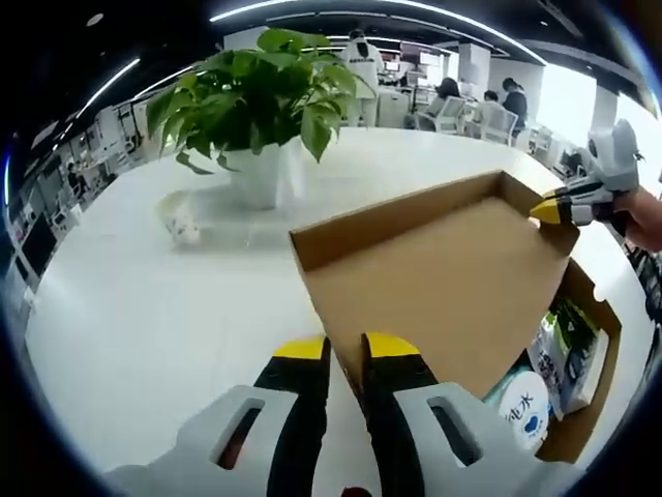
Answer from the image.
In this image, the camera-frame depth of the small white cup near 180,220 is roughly 0.28 m.
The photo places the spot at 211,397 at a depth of 0.15 m.
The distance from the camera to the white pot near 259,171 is 0.33 m.
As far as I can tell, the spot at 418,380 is 0.07 m from the camera.
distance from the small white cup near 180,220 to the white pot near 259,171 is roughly 0.15 m
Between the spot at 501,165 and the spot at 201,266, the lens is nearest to the spot at 201,266.
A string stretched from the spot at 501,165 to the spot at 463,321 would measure 0.75 m.
